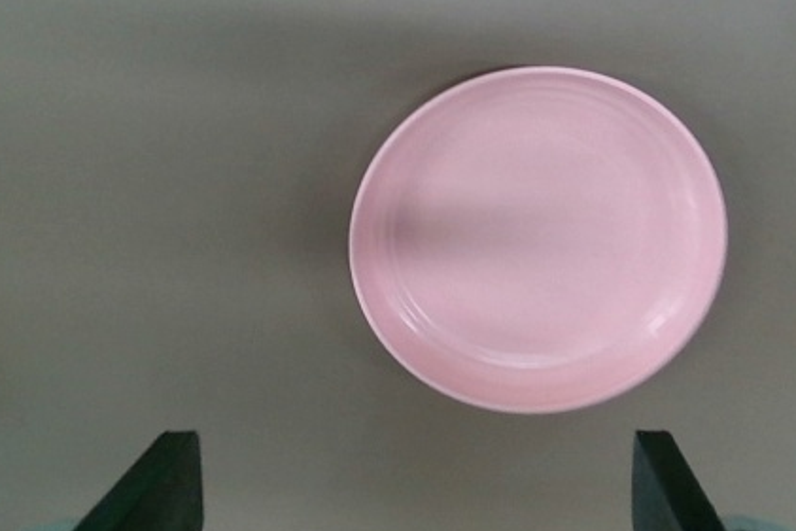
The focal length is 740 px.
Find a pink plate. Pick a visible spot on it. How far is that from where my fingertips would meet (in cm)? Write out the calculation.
Where the fingertips would meet: at (419, 447), depth ~ 16.4 cm
Pink plate: at (539, 239), depth ~ 40.4 cm
Ahead = object depth - fingertip depth = 40.4 - 16.4 = 24.0 cm
Right of the fingertips ~ 5.1 cm
Down from the fingertips ~ -2.5 cm
Total distance = sqrt(ahead**2 + right**2 + down**2) = sqrt(24.0**2 + 5.1**2 + (-2.5)**2) = 24.7 cm
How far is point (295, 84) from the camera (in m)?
0.378
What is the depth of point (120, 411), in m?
0.439
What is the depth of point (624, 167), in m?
0.390
